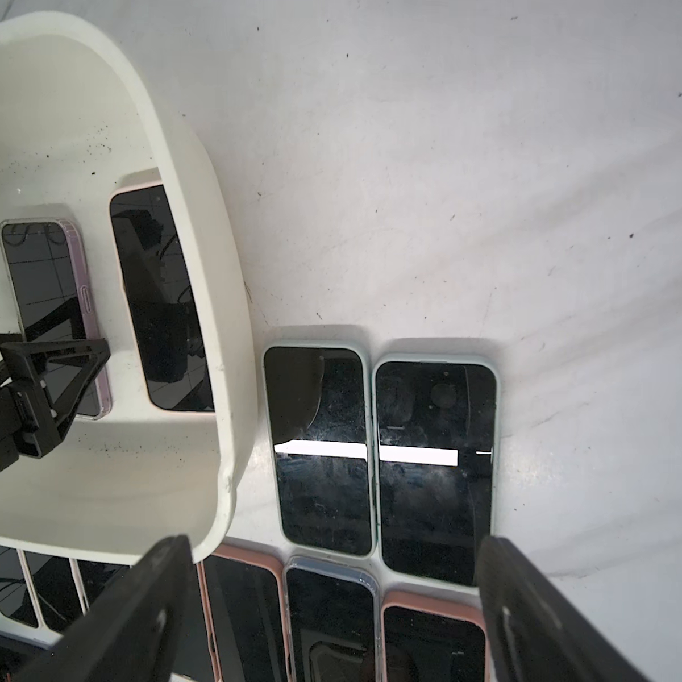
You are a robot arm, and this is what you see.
1. Camera view: the pink phone at (241, 574) left or right of the gripper?
A) left
B) right
A
2. How far must I push the gripper forward so the fingertips line up with the pink phone at (241, 574)?
A) 237 mm
B) 135 mm
B
3. you need to point at the pink-cased phone at (407, 600) - up or down in your camera picture?
A) down
B) up
A
4. wrist camera vertical offset from the tool axis to the pink phone at (241, 574)
A) down by 207 mm
B) up by 207 mm
A
5. Estimate the left/right move needed to align the gripper with the pink-cased phone at (407, 600).
A) left by 50 mm
B) right by 50 mm
B
6. How far forward until the jaws are level with the pink-cased phone at (407, 600)?
A) 104 mm
B) 62 mm
A
